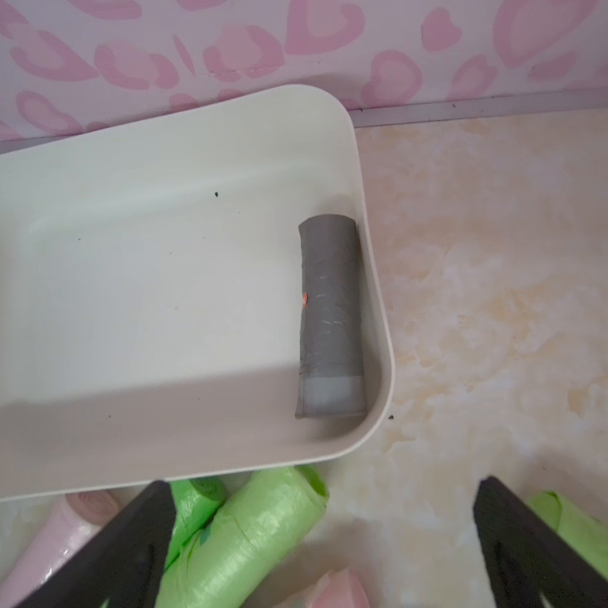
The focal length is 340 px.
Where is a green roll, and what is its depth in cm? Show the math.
Position in the image: (266, 518)
Endpoints: (214, 517), (271, 570)
Span in the image = √((271 - 214)² + (570 - 517)²) = 78 px
Actual span ≈ 5.0 cm
Distance = focal length × actual span / span in the image = 340 × 5.0 / 78 = 21.8 cm
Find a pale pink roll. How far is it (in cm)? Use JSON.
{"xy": [80, 514], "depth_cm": 25.0}
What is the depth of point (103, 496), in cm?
27.5
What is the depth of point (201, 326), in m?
0.310
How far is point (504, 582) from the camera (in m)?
0.081
